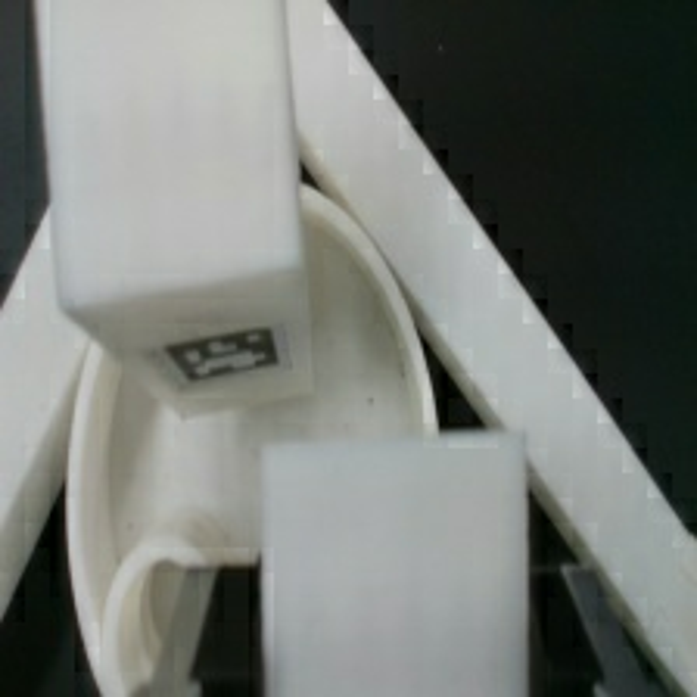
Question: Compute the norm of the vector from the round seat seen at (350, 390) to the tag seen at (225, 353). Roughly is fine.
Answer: 61 millimetres.

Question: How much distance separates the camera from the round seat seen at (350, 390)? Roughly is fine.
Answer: 155 millimetres.

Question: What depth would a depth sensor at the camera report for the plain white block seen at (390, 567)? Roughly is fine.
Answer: 74 millimetres.

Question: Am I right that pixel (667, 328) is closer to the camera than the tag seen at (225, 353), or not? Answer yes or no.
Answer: No.

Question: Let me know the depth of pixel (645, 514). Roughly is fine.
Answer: 139 millimetres.

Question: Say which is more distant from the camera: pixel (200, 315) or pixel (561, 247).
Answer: Pixel (561, 247).

